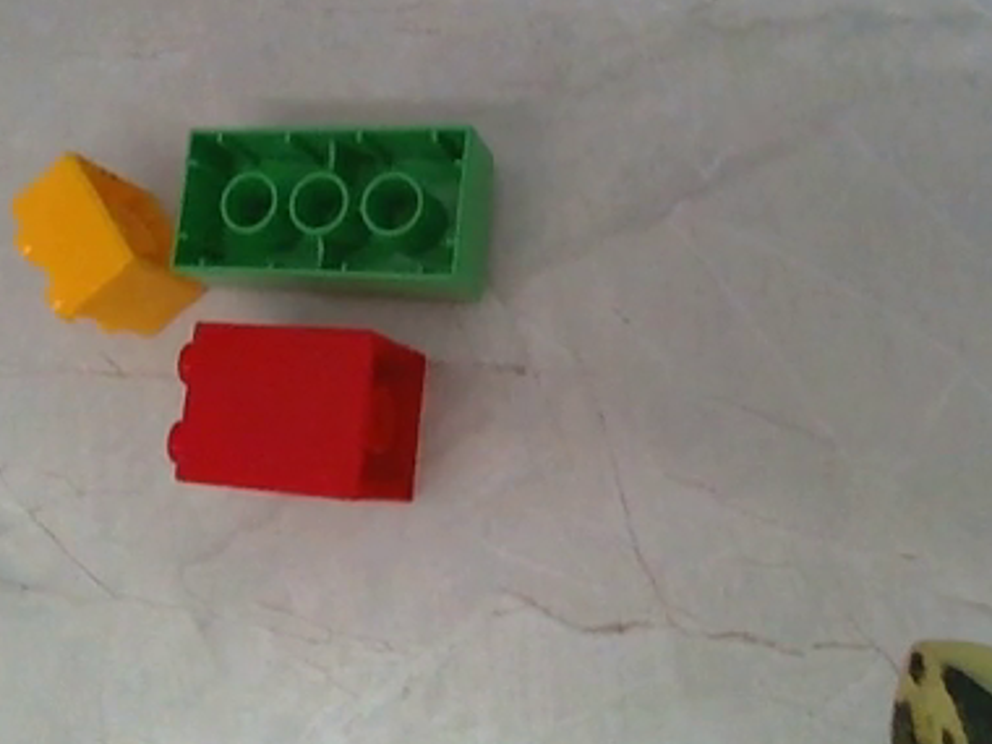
If the green brick seen at (322, 210) were moved halfway toward the orange lego seen at (97, 231), would it then be right of the orange lego seen at (97, 231) in the camera's view? yes
Consider two statements: the green brick seen at (322, 210) is to the right of the orange lego seen at (97, 231), and the green brick seen at (322, 210) is to the left of the orange lego seen at (97, 231). Which statement holds, the second claim or the first claim? the first claim
Hit the red lego seen at (293, 411) from its right side, as seen in the image: would it move toward the picture's middle? no
